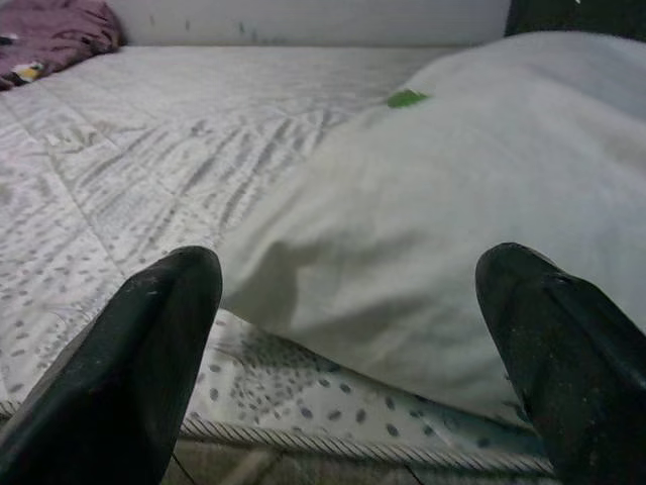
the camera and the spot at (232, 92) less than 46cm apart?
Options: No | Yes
No
